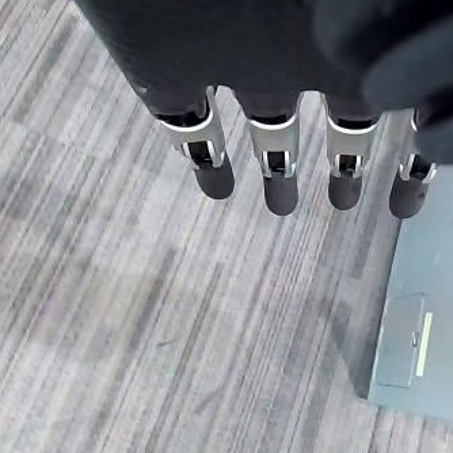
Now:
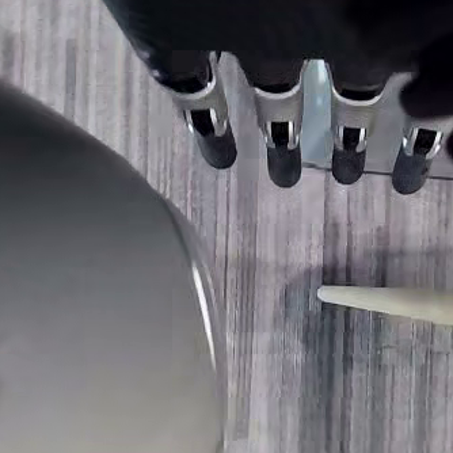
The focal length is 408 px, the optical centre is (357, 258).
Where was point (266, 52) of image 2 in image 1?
on the gripper
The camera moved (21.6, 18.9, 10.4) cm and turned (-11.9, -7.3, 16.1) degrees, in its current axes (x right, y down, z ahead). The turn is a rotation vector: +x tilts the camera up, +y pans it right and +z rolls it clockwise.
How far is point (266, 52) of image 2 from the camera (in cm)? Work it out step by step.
In image 1: it moves with the camera, so can't triangulate
Estimated depth ≈ 7.8 cm
